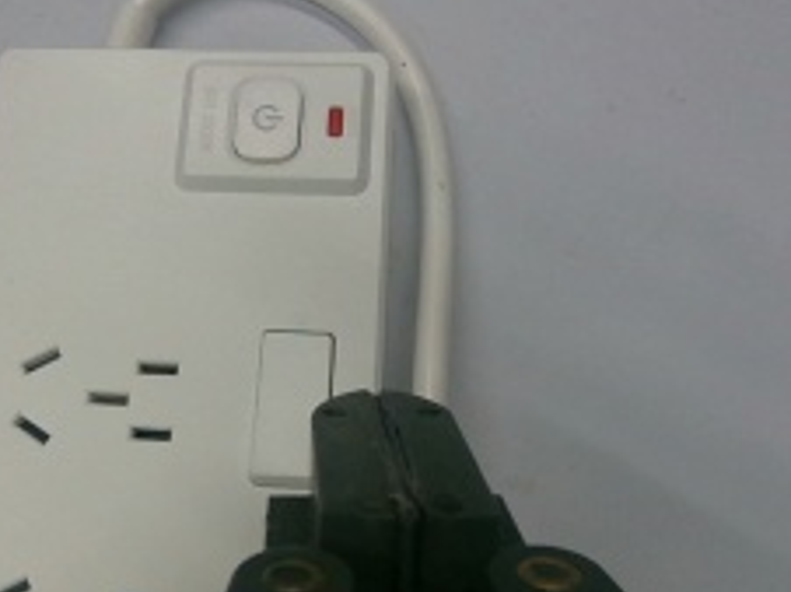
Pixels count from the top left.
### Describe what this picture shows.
A dark gripper reaches over a white power strip with a cable, lying on a plain grey surface.

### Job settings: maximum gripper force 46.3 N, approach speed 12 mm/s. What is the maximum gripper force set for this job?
46.3 N

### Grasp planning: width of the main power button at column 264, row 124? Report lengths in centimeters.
1.3 cm

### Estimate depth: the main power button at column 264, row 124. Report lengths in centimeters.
15.1 cm

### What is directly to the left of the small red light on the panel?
The power button

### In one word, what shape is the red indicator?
Rectangle

